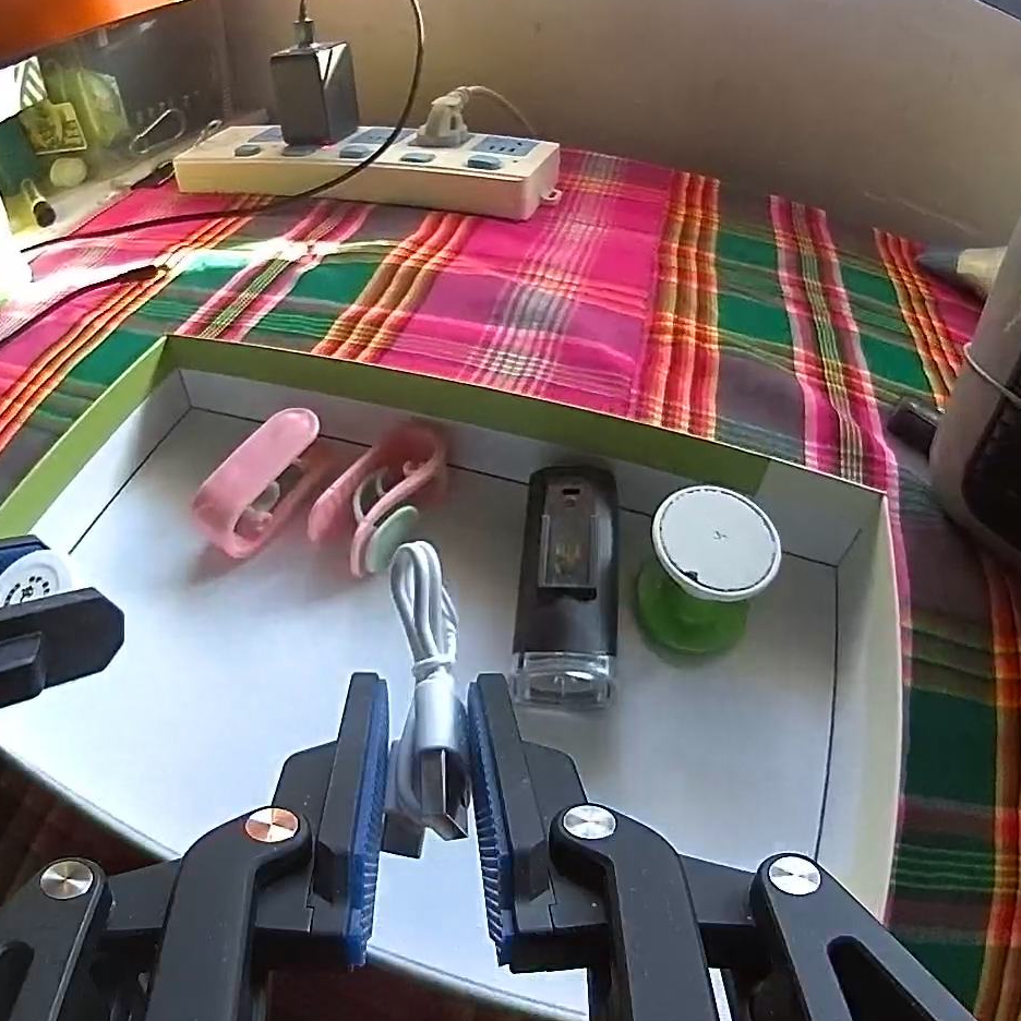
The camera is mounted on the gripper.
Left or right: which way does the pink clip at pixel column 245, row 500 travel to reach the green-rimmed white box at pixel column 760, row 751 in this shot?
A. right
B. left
A. right
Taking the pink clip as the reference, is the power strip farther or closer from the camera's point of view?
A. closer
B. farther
B. farther
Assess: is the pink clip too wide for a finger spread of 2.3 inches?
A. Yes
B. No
B. No
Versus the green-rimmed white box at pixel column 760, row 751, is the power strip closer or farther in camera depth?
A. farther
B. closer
A. farther
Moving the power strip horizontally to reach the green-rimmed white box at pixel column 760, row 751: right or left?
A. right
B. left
A. right
